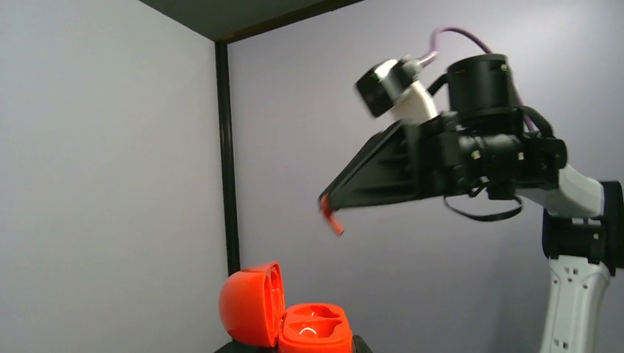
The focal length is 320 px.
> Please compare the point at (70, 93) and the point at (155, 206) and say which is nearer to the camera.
the point at (70, 93)
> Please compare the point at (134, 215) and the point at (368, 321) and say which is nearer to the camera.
the point at (134, 215)
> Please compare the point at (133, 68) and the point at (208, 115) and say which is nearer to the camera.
the point at (133, 68)
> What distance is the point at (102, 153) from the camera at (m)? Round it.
0.67 m
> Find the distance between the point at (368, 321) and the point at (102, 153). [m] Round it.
0.75 m
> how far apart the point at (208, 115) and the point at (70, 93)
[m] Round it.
0.38 m
